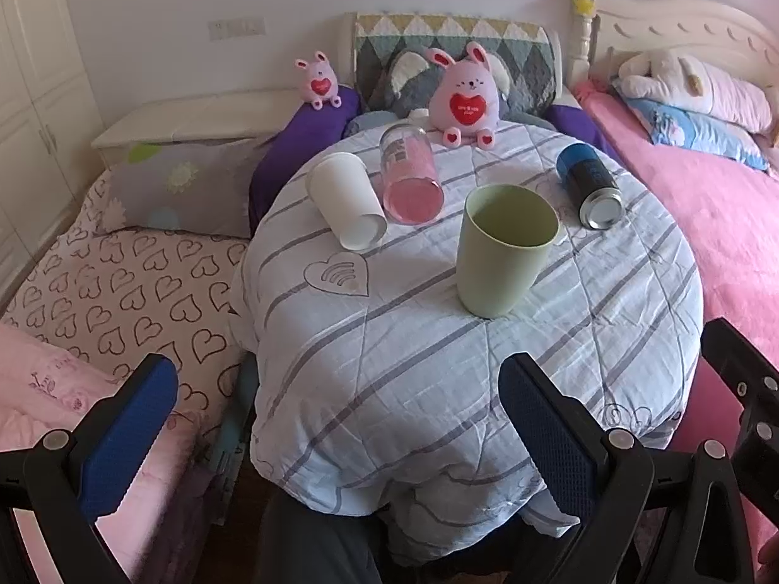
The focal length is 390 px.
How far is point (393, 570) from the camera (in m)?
0.43
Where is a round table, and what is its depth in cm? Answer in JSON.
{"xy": [407, 366], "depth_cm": 30.0}
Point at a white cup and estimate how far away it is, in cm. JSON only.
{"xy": [347, 200], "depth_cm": 38.9}
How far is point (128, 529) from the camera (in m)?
0.42
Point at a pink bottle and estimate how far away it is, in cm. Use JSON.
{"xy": [410, 183], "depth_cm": 40.1}
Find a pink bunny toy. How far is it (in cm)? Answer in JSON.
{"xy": [464, 101], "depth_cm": 53.8}
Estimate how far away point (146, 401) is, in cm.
9.0
